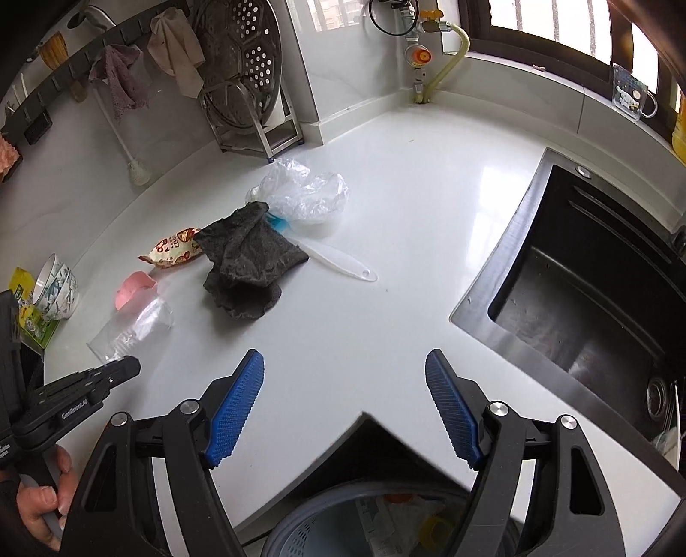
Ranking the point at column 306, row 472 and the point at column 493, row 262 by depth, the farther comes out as the point at column 493, row 262.
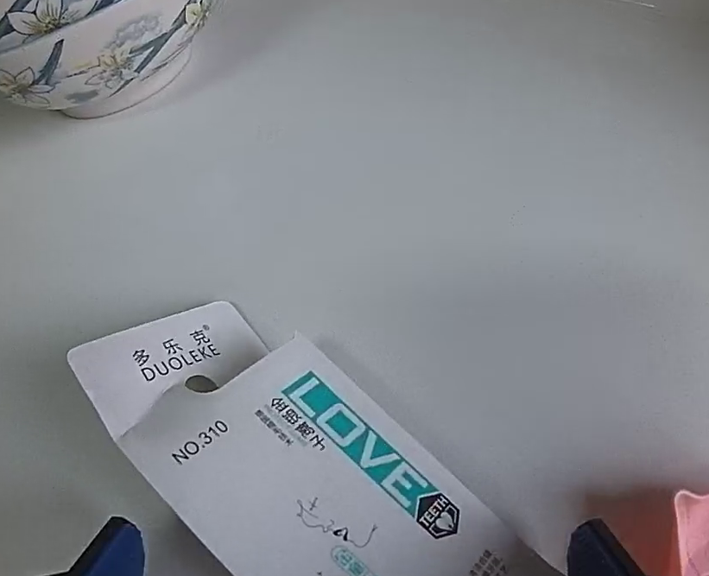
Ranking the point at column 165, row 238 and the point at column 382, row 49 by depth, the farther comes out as the point at column 382, row 49.
